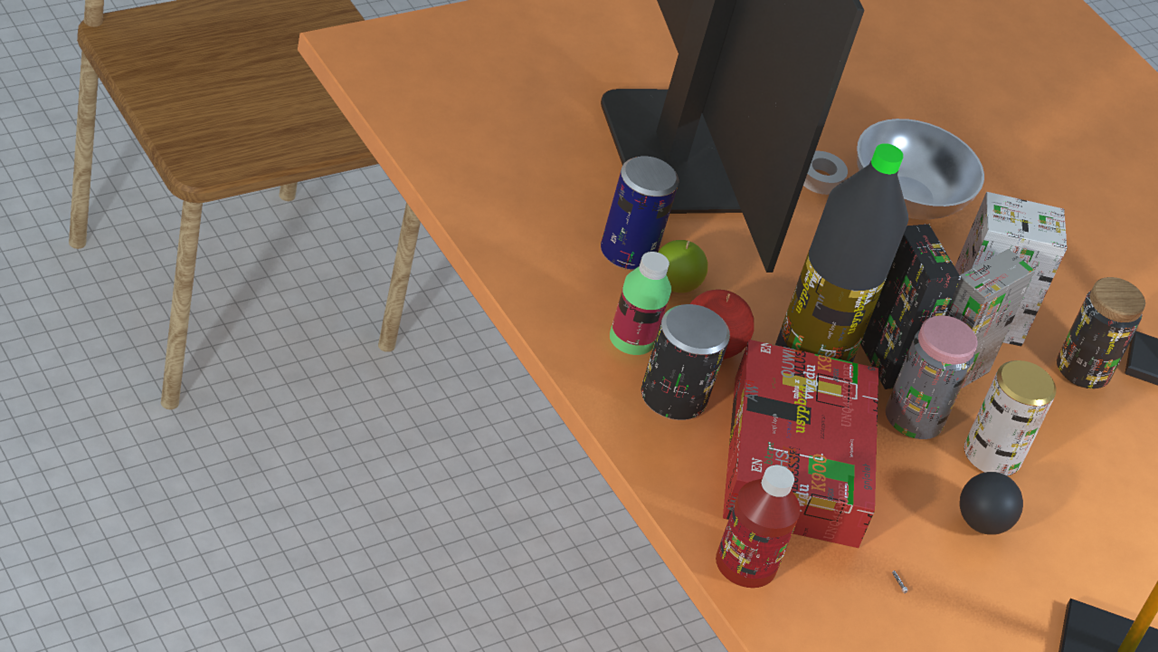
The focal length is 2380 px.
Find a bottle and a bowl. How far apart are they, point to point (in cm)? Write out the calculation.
Bottle: at (641, 305), depth ≈ 257.1 cm
Bowl: at (926, 166), depth ≈ 294.4 cm
Gap in the image plane ≈ 40.2 cm
Depth gap = 294.4 - 257.1 = 37.3 cm
Total distance = sqrt(gap in the image plane^2 + depth gap^2) = sqrt(40.2^2 + 37.3^2) = 54.8 cm
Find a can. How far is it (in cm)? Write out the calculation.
Pixel: (639, 211)
Edge pixels: (623, 268), (655, 158)
Size in pixels = sqrt((655 - 623)^2 + (268 - 158)^2) = 115 px
Physical size ≈ 13.3 cm
Depth = focal length * physical size / size in pixels = 2380 * 13.3 / 115 = 275.3 cm
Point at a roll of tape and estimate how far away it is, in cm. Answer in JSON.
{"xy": [829, 167], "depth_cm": 291.2}
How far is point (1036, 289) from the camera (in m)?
2.70
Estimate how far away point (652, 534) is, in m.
2.46
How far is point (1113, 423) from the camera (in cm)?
269.8
